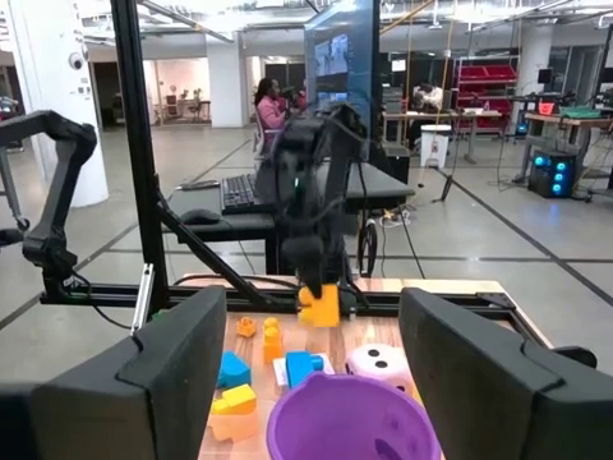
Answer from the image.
Looking at the spot at (226, 405) and the spot at (386, 263), what sits nearer the lens is the spot at (226, 405).
Measured from the camera, the spot at (514, 214) is 14.3 ft away.
Measured from the camera, the spot at (604, 184) is 16.5 ft away.
